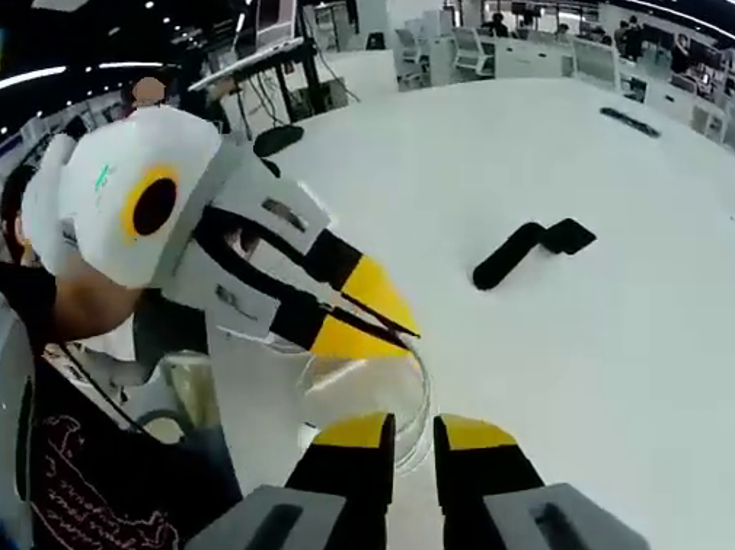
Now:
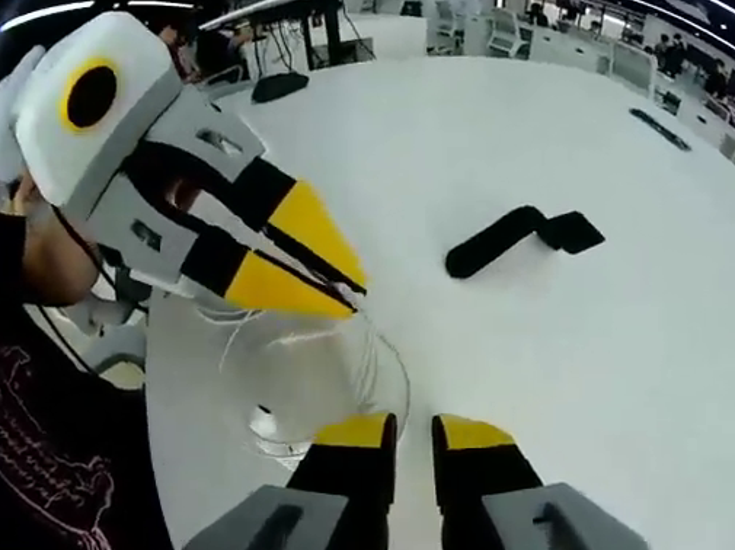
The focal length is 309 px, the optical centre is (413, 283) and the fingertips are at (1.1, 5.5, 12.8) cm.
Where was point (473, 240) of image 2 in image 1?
[492, 258]
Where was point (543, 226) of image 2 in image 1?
[545, 236]
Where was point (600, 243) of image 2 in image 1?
[593, 242]
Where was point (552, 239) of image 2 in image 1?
[553, 246]
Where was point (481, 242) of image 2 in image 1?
[497, 258]
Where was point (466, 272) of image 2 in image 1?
[490, 284]
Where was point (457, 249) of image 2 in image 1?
[481, 266]
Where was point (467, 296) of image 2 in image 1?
[490, 307]
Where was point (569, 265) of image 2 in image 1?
[572, 268]
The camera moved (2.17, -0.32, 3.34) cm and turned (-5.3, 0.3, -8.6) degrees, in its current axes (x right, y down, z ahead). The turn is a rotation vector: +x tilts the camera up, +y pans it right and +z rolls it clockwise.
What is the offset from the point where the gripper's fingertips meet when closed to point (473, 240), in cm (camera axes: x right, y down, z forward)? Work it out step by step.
Match in image 1: (492, 258)
Lens distortion: small
Without the rotation = (492, 258) rotated by (5.3, -0.3, 8.6) degrees = (496, 241)
Shift in x = 496 − 473 = 23 px
Pixels from centre = 496 − 413 = 83 px
Depth = (focal length × move right − pixels from centre × move ahead) / shift = (309 × 2.17 − 83 × 3.34) / 23 = (670.53 − 277.22) / 23 = 393.31 / 23 = 17.1 cm
Right of the camera = (x − centre x) × depth / focal length = (473 − 413) × 17.1 / 309 = 3.3 cm
Down from the camera = (y − centre y) × depth / focal length = (240 − 283) × 17.1 / 309 = -2.4 cm
From the fingertips = (right, down, depth) − fingertips = (3.3, -2.4, 17.1) − (1.1, 5.5, 12.8) = (2.2, -7.9, 4.3) cm
Between the fingers? no
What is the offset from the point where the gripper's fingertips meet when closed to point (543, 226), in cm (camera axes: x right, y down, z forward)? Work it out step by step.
Match in image 1: (545, 236)
Lens distortion: small
Without the rotation = (545, 236) rotated by (5.3, -0.3, 8.6) degrees = (553, 227)
Shift in x = 553 − 543 = 10 px
Pixels from centre = 553 − 413 = 140 px
Depth = (focal length × move right − pixels from centre × move ahead) / shift = (309 × 2.17 − 140 × 3.34) / 10 = (670.53 − 467.6) / 10 = 202.93 / 10 = 20.3 cm
Right of the camera ≈ 9.2 cm
Down from the camera ≈ -4.1 cm
From the fingertips = (right, down, depth) − fingertips = (9.2, -4.1, 20.3) − (1.1, 5.5, 12.8) = (8.1, -9.6, 7.5) cm
Between the fingers? no
